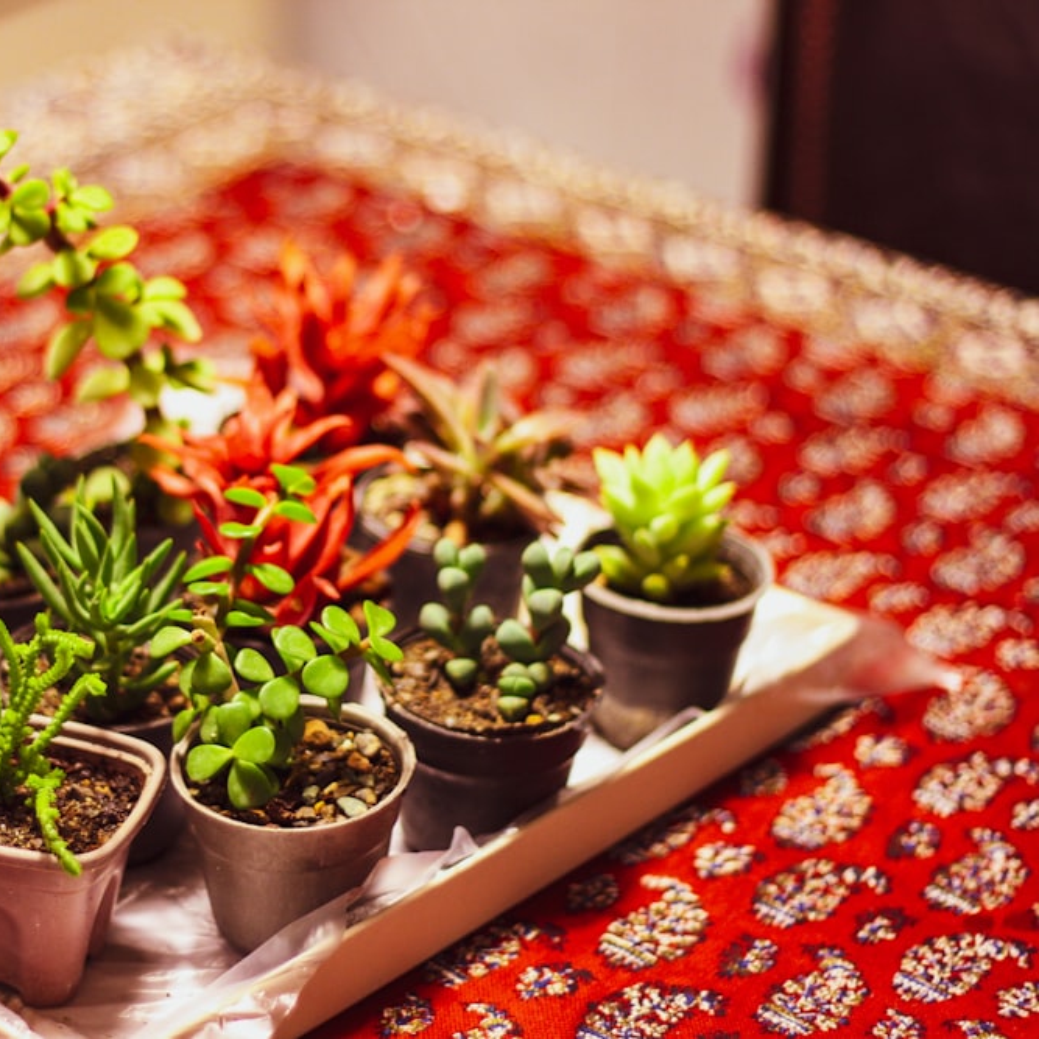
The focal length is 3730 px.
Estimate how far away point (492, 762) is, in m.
0.866
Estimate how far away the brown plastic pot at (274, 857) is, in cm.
83.1
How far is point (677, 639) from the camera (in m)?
0.914
